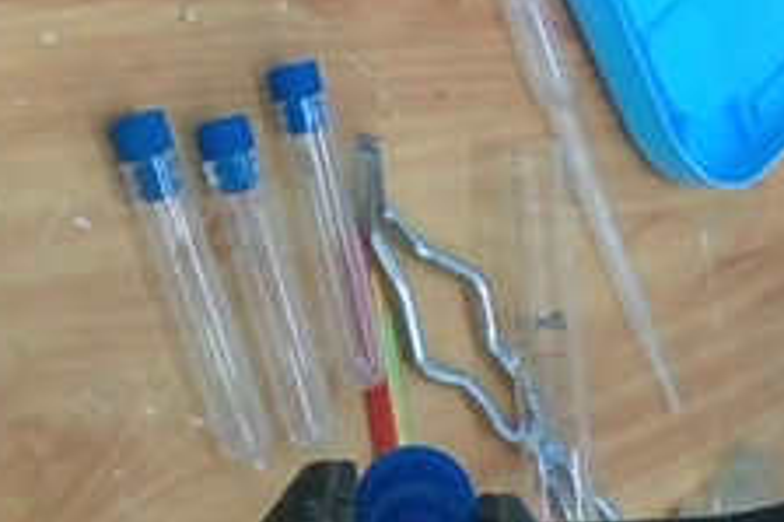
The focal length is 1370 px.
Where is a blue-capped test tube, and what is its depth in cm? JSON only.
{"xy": [194, 285], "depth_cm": 32.1}
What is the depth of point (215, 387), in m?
0.325
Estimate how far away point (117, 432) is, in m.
0.307
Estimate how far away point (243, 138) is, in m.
0.320
